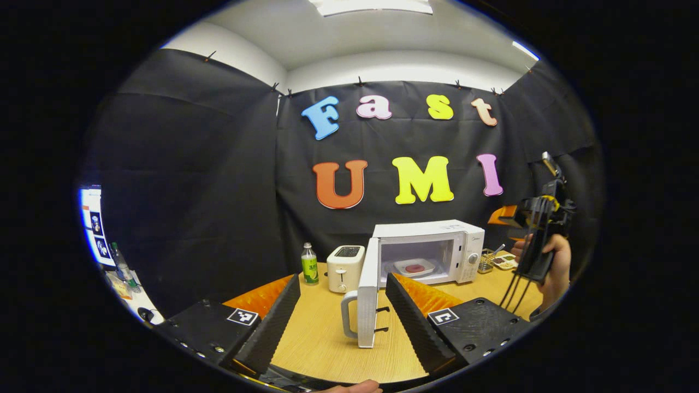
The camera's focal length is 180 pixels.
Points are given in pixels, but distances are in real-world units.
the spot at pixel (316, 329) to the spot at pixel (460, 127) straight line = 1273 mm.
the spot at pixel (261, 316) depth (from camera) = 70 mm.
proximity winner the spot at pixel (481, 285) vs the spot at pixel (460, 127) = The spot at pixel (481, 285).
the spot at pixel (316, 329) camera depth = 320 mm.
